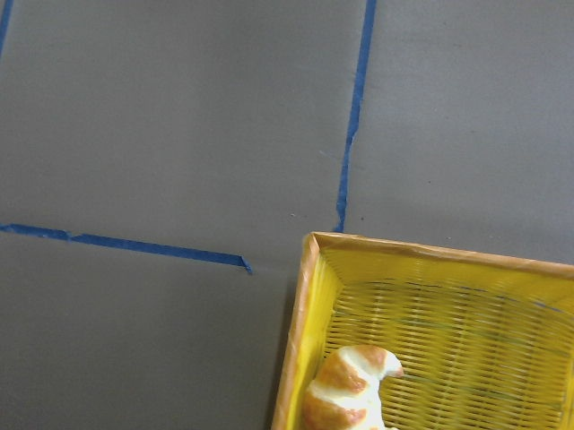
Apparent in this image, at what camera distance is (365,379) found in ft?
1.11

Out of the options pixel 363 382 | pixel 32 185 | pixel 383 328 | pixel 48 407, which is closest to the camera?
pixel 363 382

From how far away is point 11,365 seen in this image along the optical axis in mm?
413

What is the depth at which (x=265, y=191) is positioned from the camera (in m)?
0.41

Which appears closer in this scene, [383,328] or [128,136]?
[383,328]

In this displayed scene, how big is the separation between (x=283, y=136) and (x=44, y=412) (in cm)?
36.0

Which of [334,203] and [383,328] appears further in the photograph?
[334,203]

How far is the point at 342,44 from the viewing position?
1.396 ft

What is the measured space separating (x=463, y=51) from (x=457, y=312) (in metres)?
0.26

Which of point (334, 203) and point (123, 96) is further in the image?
point (123, 96)

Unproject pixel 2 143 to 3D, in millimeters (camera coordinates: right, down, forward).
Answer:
(-308, -75, 445)

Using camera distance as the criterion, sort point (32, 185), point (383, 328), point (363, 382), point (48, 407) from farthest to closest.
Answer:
point (32, 185)
point (48, 407)
point (383, 328)
point (363, 382)

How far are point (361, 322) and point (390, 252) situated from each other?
0.09m

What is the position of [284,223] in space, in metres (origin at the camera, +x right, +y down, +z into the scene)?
(-0.003, 0.010, 0.408)

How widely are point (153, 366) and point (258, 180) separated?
0.683 feet

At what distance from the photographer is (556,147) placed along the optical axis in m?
0.40

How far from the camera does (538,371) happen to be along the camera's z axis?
14.32 inches

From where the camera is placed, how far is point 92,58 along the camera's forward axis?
0.45 metres

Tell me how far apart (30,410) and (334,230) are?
0.35m

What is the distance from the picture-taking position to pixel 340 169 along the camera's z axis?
1.344ft

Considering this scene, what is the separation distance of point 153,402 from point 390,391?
0.22 meters

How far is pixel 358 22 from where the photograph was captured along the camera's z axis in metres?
0.43

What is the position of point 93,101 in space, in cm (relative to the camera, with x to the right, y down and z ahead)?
(-20.7, -12.0, 44.1)
